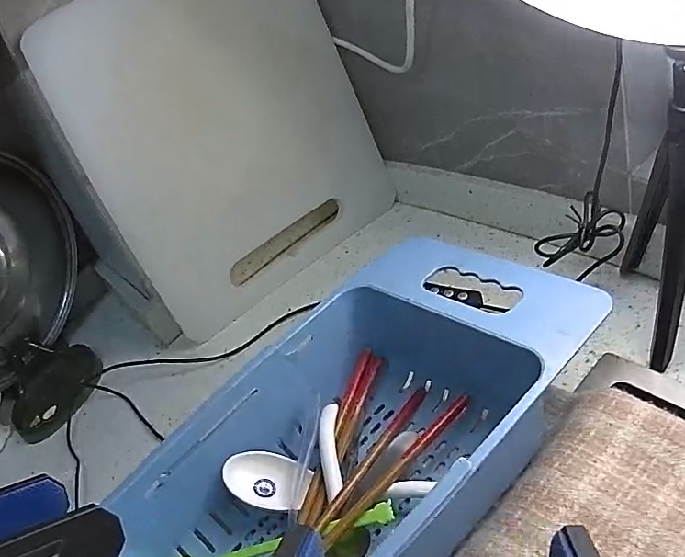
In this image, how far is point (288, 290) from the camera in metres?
0.574

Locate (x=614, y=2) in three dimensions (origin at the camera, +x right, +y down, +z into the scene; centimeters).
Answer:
(13.5, -15.7, 25.5)

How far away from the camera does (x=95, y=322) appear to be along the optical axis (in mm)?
685

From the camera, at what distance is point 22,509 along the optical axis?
0.160 meters

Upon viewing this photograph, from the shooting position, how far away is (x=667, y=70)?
39.3cm

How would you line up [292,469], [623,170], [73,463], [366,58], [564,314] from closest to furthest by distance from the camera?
[564,314]
[292,469]
[623,170]
[73,463]
[366,58]

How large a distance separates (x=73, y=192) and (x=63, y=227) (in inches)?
5.09

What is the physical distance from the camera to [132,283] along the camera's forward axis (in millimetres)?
601

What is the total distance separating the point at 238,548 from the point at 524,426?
207mm

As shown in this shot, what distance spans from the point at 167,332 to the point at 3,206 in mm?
284

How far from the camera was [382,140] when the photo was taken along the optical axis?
611 mm

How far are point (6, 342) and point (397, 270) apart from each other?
1.656ft

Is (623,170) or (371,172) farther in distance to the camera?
(371,172)

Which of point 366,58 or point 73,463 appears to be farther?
point 366,58

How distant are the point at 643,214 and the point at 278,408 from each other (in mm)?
296

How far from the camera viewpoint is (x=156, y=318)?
56.6 cm

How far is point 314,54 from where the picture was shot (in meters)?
0.547

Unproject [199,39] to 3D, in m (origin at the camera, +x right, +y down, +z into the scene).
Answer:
(-0.136, -0.224, 0.482)

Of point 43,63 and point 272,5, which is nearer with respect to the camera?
point 43,63

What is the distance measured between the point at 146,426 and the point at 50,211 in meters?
0.336

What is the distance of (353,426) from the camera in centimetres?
37.2

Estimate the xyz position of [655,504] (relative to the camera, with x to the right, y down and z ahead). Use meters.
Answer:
(0.157, 0.110, 0.238)

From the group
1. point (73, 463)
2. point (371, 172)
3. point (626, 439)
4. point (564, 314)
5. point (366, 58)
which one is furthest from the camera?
point (371, 172)
